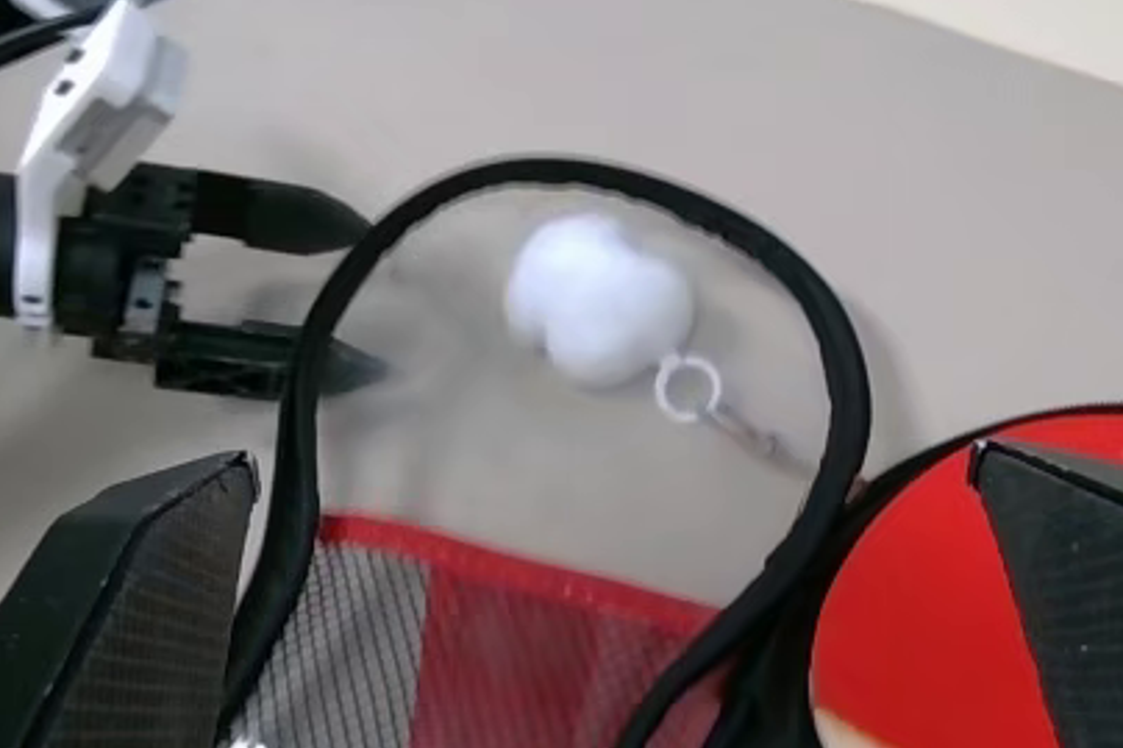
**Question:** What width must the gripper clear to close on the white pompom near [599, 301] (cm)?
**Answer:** 6.1

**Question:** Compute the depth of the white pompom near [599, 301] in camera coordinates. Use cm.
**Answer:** 36.5

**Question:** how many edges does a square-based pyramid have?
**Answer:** eight edges

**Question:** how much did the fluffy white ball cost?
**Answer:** i can't tell its price from the photo.

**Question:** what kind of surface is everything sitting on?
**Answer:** a plain, light grey surface

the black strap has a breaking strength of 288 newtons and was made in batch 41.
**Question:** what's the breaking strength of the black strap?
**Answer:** 288 newtons

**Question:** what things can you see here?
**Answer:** robot grippers, a fluffy white ball with a ring, a black loop, red fabric and mesh

